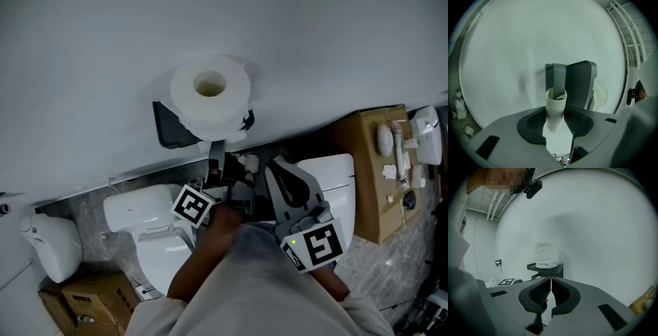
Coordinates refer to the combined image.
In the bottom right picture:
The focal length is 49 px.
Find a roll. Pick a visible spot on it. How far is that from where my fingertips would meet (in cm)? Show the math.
Where the fingertips would meet: pixel (550, 275), depth ≈ 10.7 cm
Roll: pixel (546, 254), depth ≈ 18.0 cm
Ahead = object depth - fingertip depth = 18.0 - 10.7 = 7.3 cm
Right of the fingertips ≈ -1.9 cm
Down from the fingertips ≈ -4.3 cm
Total distance = √(ahead² + right² + down²) = √(7.3² + (-1.9)² + (-4.3)²) = 8.7 cm
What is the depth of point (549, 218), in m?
0.27
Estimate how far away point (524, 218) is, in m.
0.36
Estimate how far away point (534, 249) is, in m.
0.31
